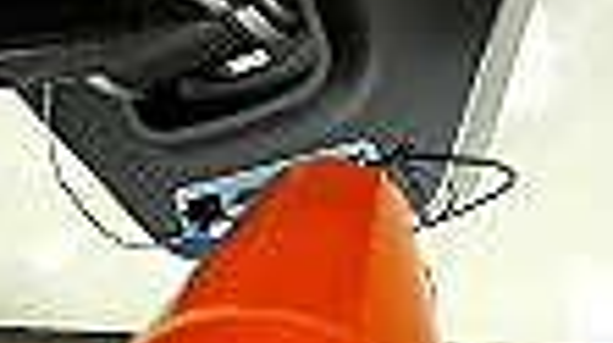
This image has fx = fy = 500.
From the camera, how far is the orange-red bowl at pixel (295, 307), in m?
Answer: The depth is 0.110 m.
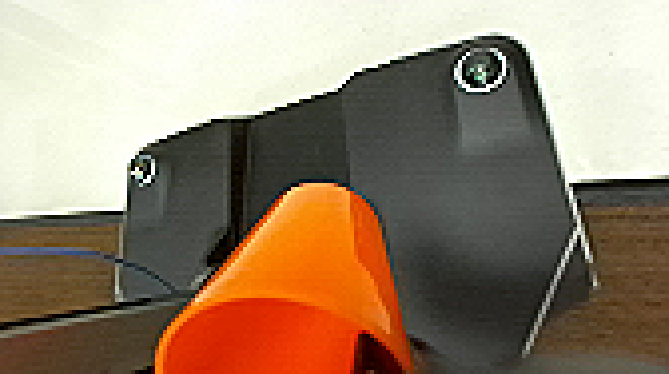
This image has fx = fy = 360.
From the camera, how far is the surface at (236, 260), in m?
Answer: The depth is 0.111 m.
